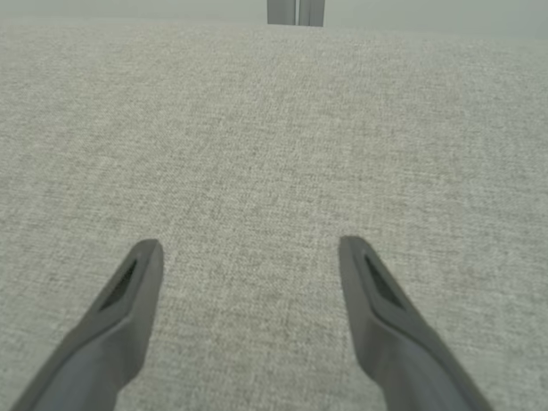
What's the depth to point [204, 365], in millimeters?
Close to 109 millimeters.
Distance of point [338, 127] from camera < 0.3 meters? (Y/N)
Y
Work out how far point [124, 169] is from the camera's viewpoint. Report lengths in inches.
Estimated at 6.4 inches.
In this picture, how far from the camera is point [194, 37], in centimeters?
26.4 centimeters from the camera.
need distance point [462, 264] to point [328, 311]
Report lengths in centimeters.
I get 4.4 centimeters.
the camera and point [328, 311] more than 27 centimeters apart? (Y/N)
N
